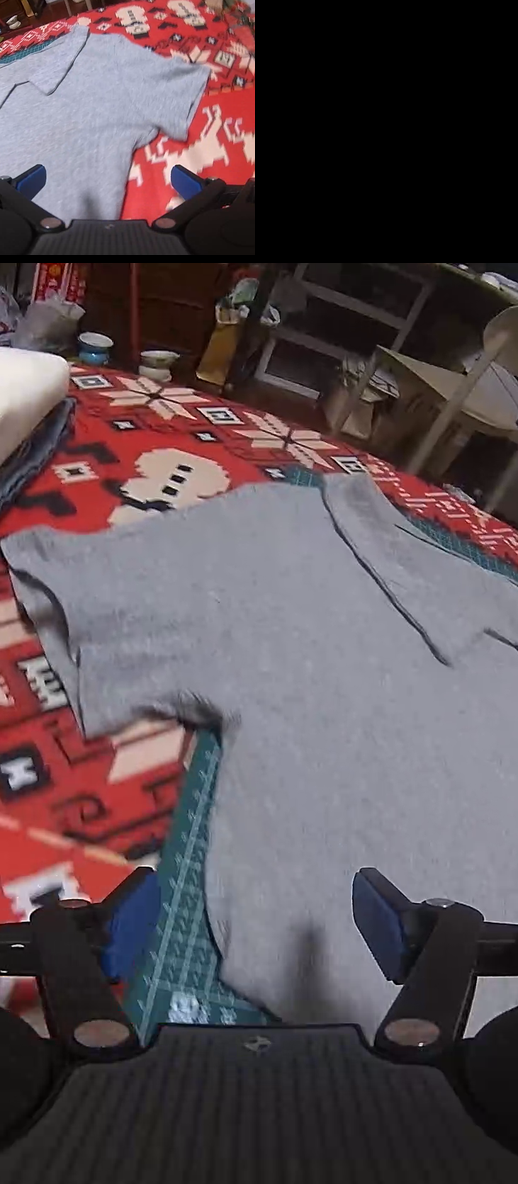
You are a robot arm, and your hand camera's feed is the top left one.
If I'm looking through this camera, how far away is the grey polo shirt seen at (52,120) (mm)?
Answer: Its depth is about 269 millimetres.
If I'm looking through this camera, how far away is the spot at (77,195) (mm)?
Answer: Its depth is about 215 millimetres.
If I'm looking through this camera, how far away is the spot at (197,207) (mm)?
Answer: Its depth is about 68 millimetres.
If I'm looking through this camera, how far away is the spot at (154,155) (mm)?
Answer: Its depth is about 233 millimetres.
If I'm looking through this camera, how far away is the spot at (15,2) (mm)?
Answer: Its depth is about 1313 millimetres.
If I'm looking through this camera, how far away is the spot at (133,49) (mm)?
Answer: Its depth is about 317 millimetres.
